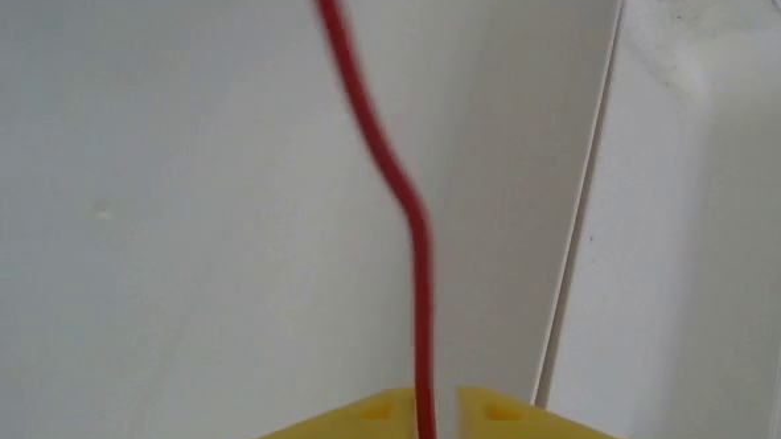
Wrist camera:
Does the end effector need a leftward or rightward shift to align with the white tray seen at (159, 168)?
left

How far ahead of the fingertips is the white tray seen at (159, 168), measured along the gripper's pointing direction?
0.083 m

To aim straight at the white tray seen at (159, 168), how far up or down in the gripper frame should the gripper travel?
up by 0.017 m

